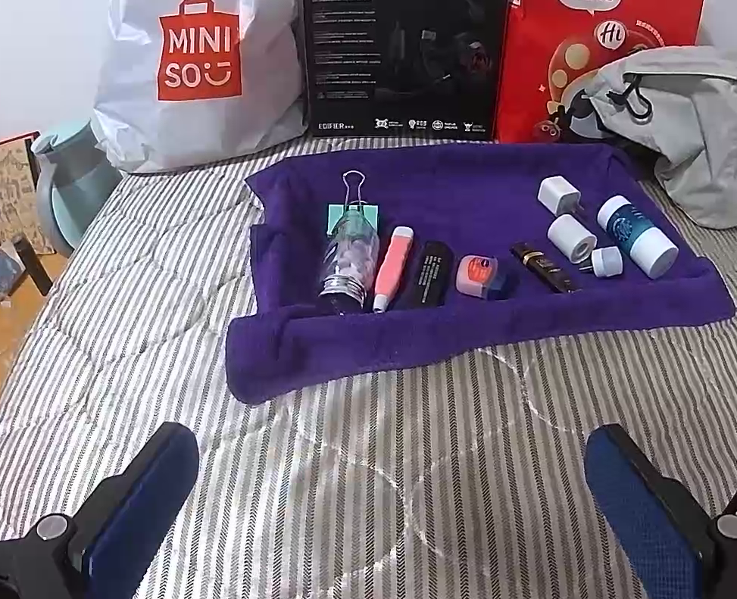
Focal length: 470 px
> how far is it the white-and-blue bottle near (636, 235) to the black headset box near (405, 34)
~0.301 metres
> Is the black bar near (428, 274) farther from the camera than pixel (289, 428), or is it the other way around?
the black bar near (428, 274)
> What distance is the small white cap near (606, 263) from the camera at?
~0.328 metres
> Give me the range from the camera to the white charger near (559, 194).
~0.382 metres
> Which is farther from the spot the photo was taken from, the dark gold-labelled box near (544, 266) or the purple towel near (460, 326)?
the dark gold-labelled box
